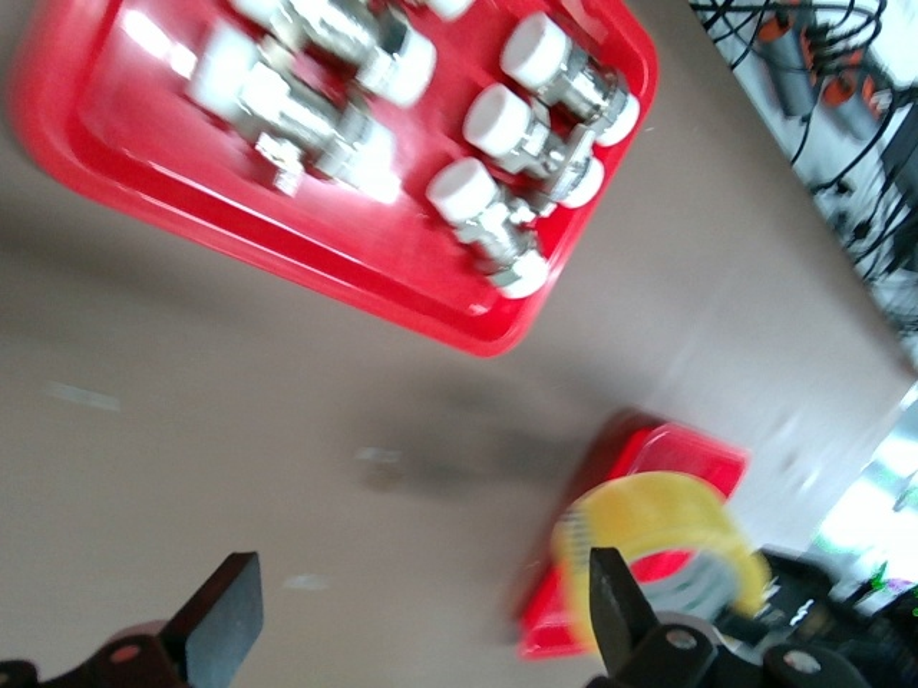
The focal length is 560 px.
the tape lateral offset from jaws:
Right: 12 cm.
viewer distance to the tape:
32 cm.
